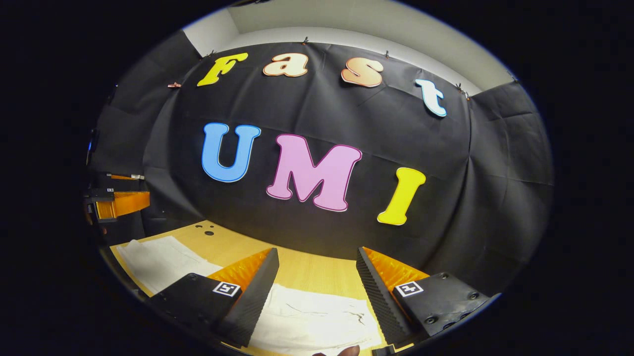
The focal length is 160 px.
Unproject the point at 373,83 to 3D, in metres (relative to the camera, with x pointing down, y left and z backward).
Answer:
(-0.543, -0.269, -0.600)

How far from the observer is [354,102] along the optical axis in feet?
2.054

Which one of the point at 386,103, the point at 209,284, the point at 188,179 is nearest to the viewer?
the point at 209,284

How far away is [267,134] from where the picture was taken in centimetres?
67.8

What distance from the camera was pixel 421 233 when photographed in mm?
704

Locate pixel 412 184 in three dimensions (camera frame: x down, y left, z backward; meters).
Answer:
(0.013, -0.446, -0.658)

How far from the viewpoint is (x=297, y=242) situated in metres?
0.771

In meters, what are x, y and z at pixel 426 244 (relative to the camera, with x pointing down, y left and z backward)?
(0.419, -0.641, -0.714)

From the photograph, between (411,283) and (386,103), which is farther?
(386,103)

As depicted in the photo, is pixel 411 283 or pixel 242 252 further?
pixel 242 252

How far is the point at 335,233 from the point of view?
73.6 cm

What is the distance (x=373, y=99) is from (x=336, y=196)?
1.767 ft

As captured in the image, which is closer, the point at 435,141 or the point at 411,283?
the point at 411,283

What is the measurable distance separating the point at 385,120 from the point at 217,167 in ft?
2.850

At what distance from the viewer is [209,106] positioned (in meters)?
0.656

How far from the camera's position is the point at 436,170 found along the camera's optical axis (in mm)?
643

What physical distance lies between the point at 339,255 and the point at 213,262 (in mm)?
626

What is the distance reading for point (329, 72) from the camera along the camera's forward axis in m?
0.610

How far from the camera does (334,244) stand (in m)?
0.751

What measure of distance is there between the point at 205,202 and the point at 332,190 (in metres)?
0.748

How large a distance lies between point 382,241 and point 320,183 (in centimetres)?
47.5

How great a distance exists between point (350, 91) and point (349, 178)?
0.465 metres

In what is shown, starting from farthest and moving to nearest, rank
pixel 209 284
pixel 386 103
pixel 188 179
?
pixel 188 179, pixel 386 103, pixel 209 284
